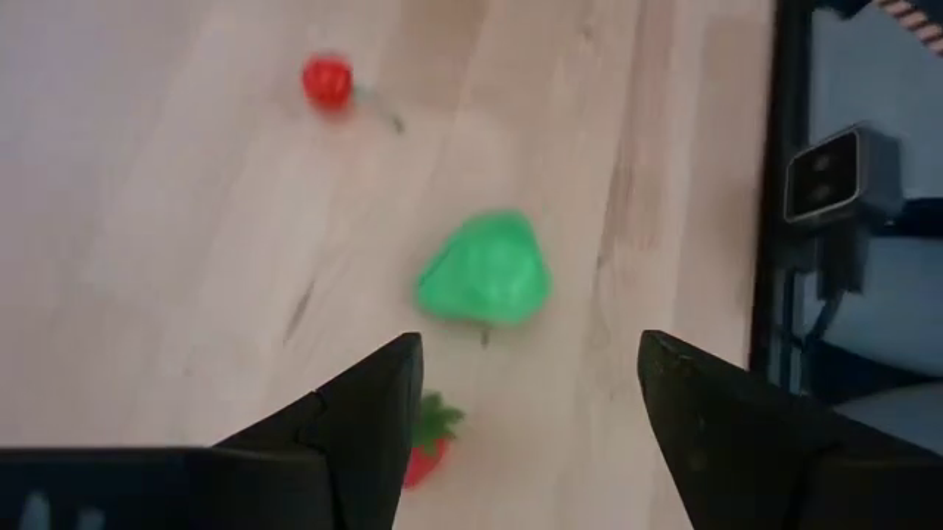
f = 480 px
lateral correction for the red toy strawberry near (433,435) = Left.
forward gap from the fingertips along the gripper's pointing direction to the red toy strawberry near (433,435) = 80 millimetres.
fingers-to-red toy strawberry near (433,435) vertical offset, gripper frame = 88 millimetres down.
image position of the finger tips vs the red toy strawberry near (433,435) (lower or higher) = Higher.
